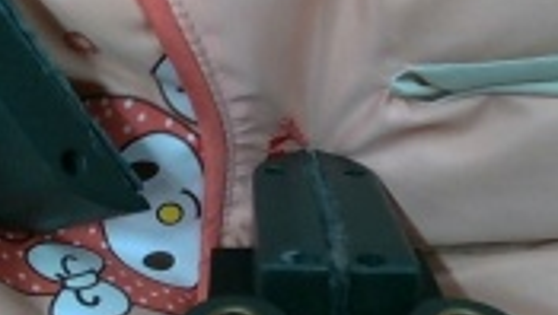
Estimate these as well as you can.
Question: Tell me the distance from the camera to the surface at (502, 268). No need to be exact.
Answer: ~0.11 metres

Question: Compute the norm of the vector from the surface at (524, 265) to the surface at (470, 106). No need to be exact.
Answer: ~0.03 metres

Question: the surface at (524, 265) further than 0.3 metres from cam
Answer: no

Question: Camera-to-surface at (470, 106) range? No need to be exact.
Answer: ~0.10 metres

